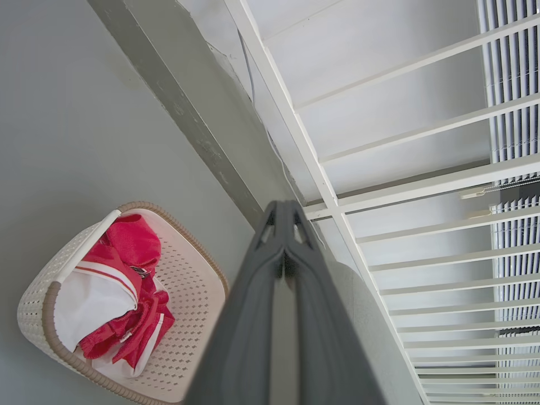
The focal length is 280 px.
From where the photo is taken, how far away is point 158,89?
646 millimetres

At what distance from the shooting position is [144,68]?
0.617m

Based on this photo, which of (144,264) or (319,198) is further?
(319,198)

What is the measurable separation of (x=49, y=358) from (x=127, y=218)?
21.8 centimetres

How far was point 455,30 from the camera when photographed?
0.761 metres

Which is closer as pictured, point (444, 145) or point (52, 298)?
point (52, 298)

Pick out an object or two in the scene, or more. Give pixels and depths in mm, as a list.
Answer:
- white handle (88, 246): 309 mm

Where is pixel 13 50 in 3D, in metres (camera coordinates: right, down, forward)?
(-0.407, -0.240, 0.407)

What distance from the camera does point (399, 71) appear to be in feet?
2.098

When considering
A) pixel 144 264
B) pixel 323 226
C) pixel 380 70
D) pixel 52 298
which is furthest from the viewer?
pixel 323 226

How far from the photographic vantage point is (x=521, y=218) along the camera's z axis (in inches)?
34.34

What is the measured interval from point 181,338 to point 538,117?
3.362ft

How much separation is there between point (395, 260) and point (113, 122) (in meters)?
1.213

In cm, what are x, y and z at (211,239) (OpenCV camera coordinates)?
(-15.4, 9.6, 73.0)

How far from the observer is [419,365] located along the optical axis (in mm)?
1540

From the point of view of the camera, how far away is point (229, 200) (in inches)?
33.10

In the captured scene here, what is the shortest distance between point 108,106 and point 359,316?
70.5cm

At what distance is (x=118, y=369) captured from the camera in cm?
44.4
